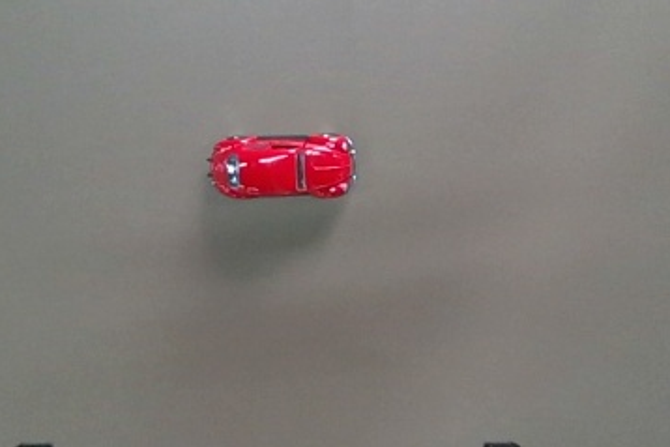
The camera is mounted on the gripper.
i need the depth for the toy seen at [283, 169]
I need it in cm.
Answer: Looks like 53.2 cm.
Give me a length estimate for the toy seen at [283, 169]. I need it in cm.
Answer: About 10.7 cm.
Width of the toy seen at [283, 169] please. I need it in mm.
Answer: roughly 43 mm
